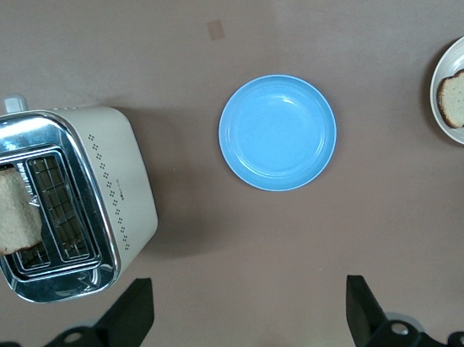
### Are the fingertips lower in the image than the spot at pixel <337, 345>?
No.

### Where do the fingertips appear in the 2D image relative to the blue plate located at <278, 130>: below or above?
In the 2D image, the fingertips are below the blue plate located at <278, 130>.

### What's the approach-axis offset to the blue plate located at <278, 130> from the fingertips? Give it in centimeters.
41.3 cm in the pointing direction.

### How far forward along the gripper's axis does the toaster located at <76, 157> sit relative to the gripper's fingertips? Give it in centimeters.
Roughly 23.5 cm.

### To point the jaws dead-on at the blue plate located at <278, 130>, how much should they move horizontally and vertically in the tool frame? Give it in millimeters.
To line the gripper up with the blue plate located at <278, 130> in its own frame, it should move 20 mm to the right and 77 mm up.

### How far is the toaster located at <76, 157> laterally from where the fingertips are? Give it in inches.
Roughly 9.0 in to the left for the toaster located at <76, 157>.

